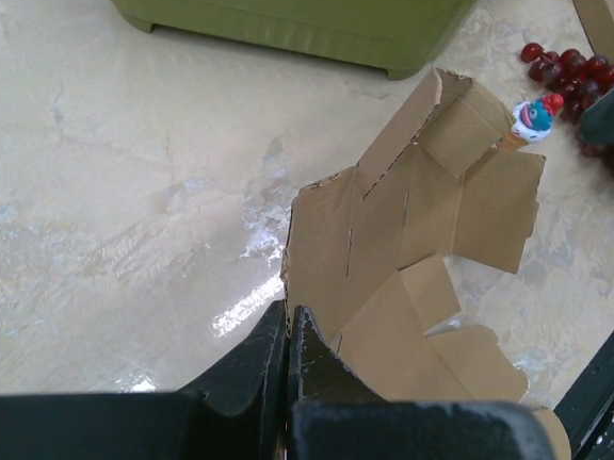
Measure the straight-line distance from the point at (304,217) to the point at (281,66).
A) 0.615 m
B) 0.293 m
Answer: B) 0.293 m
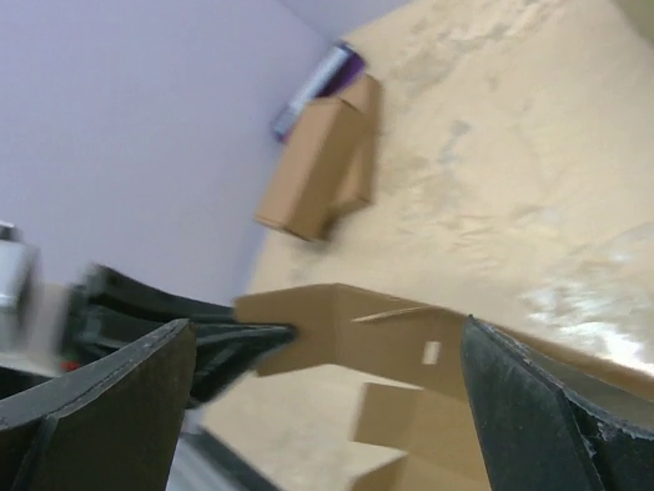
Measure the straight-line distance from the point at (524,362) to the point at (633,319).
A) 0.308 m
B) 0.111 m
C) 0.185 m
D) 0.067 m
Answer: A) 0.308 m
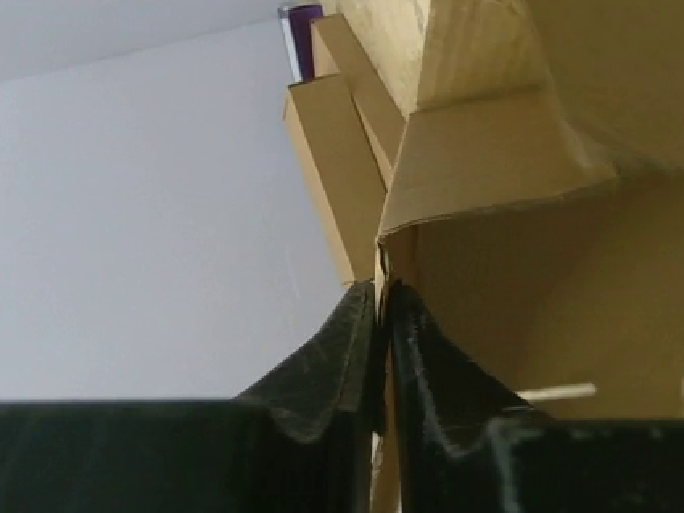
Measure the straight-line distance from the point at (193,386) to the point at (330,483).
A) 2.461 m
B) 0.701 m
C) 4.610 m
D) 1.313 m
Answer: B) 0.701 m
